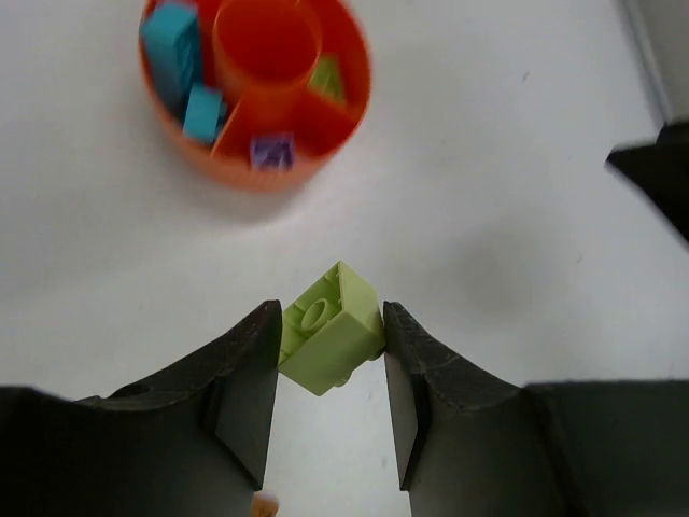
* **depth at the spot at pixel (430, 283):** 16 in
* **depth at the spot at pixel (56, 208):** 12 in
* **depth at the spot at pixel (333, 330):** 5 in
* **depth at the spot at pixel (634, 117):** 20 in
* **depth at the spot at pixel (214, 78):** 11 in
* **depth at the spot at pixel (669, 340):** 19 in
